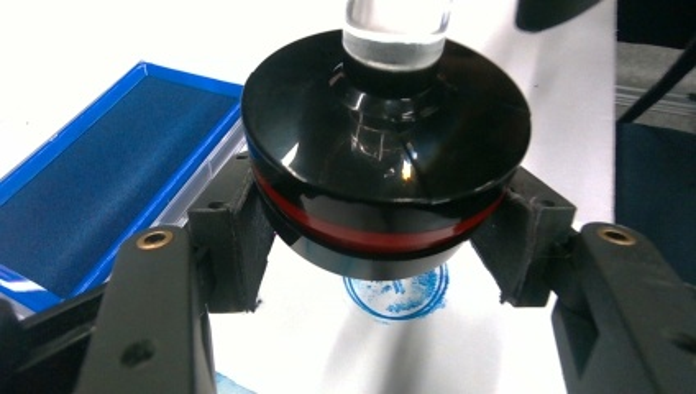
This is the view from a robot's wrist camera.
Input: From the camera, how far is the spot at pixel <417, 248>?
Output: approximately 2.5 in
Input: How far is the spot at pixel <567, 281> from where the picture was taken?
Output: approximately 2.5 in
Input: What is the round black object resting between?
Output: The two dark gripper jaws
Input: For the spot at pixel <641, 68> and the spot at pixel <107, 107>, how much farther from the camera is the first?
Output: approximately 33.2 in
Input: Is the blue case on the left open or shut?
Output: Open
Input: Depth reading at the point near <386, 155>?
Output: approximately 2.4 in
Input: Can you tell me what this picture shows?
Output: A gripper holds a round, glossy black stamp with a red band and a clear handle above a white surface marked with a blue circular print, with a blue ink pad case to the left.
